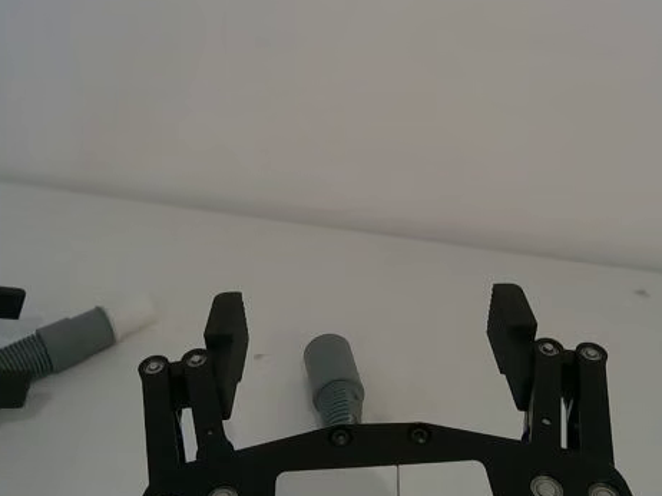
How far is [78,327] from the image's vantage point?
0.33m

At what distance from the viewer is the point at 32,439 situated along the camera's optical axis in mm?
292

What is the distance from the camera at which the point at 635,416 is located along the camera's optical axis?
30.5 cm

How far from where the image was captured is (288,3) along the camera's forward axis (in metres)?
0.39

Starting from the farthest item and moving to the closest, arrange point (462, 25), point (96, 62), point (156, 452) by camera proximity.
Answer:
point (96, 62), point (462, 25), point (156, 452)

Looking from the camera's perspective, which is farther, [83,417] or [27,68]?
[27,68]

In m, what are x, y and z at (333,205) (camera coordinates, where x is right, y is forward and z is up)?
(0.002, 0.467, 0.035)

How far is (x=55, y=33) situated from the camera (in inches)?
18.33

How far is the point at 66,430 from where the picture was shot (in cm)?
29.6

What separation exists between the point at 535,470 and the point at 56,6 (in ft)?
1.61

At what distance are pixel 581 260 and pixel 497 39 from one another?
0.18m

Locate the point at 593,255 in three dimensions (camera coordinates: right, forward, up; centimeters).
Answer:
(20.3, 42.8, -0.6)

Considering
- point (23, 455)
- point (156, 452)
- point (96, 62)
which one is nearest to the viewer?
point (156, 452)

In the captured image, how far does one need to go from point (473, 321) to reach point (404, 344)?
53 millimetres

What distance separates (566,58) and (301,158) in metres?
0.21

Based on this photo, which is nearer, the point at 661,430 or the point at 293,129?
the point at 661,430

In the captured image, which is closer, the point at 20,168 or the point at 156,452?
the point at 156,452

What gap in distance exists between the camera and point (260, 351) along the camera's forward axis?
346 millimetres

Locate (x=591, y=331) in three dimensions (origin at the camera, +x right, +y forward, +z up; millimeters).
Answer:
(170, 362, -55)

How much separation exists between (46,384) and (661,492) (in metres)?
0.33

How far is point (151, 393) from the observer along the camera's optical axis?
141 mm

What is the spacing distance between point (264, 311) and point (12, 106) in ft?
1.11

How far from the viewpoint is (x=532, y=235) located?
432mm
